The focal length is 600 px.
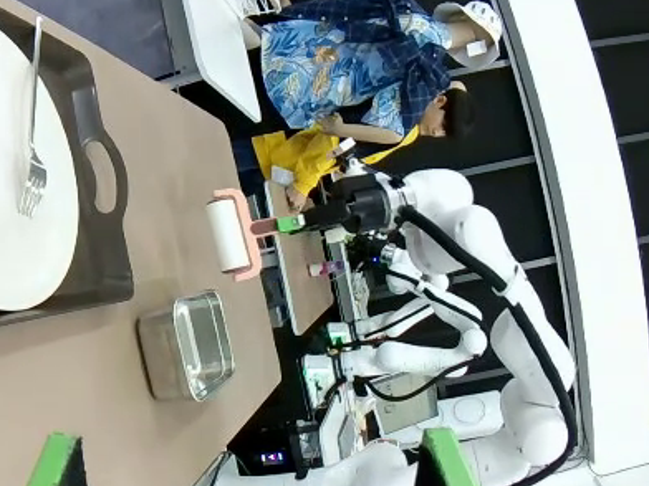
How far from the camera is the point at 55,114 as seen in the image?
0.540 m

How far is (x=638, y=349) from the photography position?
14.626 ft

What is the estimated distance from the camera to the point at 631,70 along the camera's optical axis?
442.3 centimetres

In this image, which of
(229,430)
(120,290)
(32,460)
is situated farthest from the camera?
(229,430)

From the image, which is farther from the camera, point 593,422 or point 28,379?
point 593,422

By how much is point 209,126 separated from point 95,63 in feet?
1.533

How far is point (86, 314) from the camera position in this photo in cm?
56.5

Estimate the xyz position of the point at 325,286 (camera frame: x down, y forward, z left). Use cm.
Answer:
(21.9, 301.9, -0.6)

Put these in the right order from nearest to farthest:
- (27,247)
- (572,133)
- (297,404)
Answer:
(27,247) < (297,404) < (572,133)

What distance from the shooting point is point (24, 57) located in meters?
0.498

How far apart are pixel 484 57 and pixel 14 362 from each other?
1.813m

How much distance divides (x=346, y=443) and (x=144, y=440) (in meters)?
2.059

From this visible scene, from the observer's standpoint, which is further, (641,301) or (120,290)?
(641,301)

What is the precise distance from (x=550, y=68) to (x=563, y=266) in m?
1.563

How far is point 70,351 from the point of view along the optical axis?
520 millimetres

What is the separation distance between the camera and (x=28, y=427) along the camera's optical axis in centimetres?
43.1

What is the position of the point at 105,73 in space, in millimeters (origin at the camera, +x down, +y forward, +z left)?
(-227, 733, 282)

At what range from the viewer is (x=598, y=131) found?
4.388m

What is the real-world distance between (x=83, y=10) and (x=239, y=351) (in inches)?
80.25

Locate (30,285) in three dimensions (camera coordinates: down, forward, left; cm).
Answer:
(3.3, 44.9, 23.9)

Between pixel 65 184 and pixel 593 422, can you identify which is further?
pixel 593 422

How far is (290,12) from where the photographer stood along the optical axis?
1.988m

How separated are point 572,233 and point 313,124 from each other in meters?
3.026
